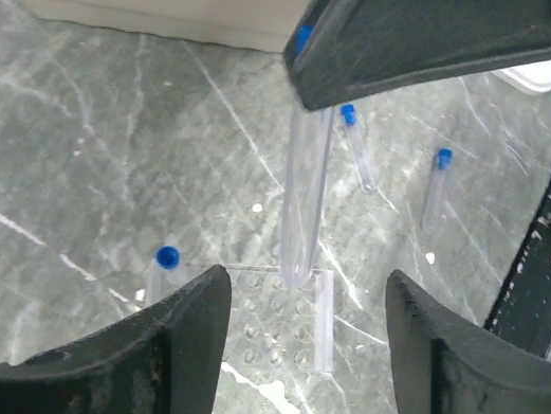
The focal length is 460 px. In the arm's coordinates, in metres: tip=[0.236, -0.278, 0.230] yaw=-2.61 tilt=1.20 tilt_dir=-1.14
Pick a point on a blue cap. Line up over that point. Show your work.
Blue cap: at (167, 254)
Where the gripper would land: (245, 327)
Gap right in the image ≈ -0.056 m
Gap up in the image ≈ 0.033 m
Image right, in the arm's axes = (cos(yaw), sin(yaw)) = (cos(-2.61), sin(-2.61)) = (-0.862, -0.507)
Image up, in the arm's axes = (-sin(yaw), cos(yaw)) = (0.507, -0.862)
Move = gap right * image right + gap up * image up = -0.056 * (-0.862, -0.507) + 0.033 * (0.507, -0.862) = (0.065, 0.000) m
Target = tip + move = (0.236, -0.278) + (0.065, 0.000) = (0.301, -0.278) m
Distance to move = sqrt(0.065^2 + 0.000^2) = 0.065 m
Lined up already (within 0.02 m)? 0.065 >= 0.02, so no
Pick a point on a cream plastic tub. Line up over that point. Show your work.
Cream plastic tub: at (233, 5)
Where the gripper would land: (245, 327)
Gap right in the image ≈ -0.031 m
Gap up in the image ≈ 0.227 m
Image right, in the arm's axes = (cos(yaw), sin(yaw)) = (cos(-2.61), sin(-2.61)) = (-0.862, -0.507)
Image up, in the arm's axes = (-sin(yaw), cos(yaw)) = (0.507, -0.862)
Move = gap right * image right + gap up * image up = -0.031 * (-0.862, -0.507) + 0.227 * (0.507, -0.862) = (0.142, -0.180) m
Target = tip + move = (0.236, -0.278) + (0.142, -0.180) = (0.378, -0.458) m
Distance to move = sqrt(0.142^2 + (-0.180)^2) = 0.229 m
Lined up already (within 0.02 m)? 0.229 >= 0.02, so no
